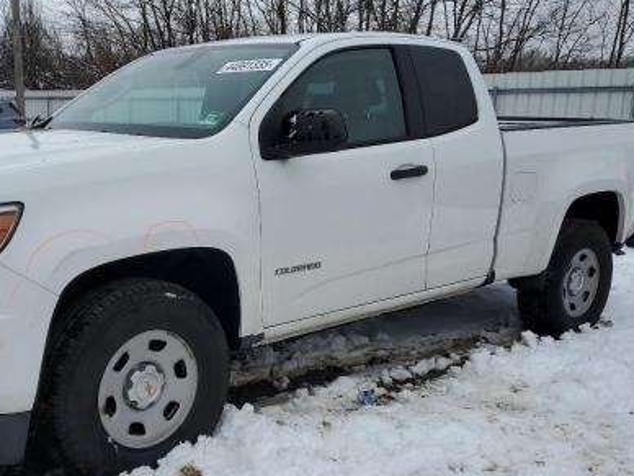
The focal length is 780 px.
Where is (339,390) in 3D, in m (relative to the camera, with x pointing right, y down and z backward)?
(0.11, 0.80, -4.12)

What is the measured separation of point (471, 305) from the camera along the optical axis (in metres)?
6.10

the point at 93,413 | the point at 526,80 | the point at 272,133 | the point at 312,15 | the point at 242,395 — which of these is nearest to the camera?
the point at 93,413

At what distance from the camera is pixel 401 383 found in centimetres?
435

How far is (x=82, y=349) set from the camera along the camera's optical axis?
277 cm

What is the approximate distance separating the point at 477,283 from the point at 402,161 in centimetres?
105

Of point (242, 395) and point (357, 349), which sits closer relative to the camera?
point (242, 395)

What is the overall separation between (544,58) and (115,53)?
14315 mm

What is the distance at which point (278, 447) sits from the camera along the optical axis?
3.30 metres

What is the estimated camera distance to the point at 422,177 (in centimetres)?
407

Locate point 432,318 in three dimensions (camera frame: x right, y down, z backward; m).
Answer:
(0.82, 0.57, -5.68)

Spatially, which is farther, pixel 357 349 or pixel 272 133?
pixel 357 349

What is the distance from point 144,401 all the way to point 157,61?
82.4 inches

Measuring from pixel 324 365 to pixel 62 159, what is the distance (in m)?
2.23

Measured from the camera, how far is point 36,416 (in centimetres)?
283

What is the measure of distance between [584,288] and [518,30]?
70.1 feet

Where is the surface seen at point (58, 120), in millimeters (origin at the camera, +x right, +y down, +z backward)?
(-1413, -644, -4150)

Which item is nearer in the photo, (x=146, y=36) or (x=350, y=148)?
(x=350, y=148)

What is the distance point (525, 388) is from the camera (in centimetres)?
428

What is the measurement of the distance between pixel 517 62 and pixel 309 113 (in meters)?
23.4

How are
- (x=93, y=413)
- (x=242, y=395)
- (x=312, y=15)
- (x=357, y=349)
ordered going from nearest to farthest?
(x=93, y=413) → (x=242, y=395) → (x=357, y=349) → (x=312, y=15)

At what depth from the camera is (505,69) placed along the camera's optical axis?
987 inches

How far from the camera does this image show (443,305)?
6070 mm
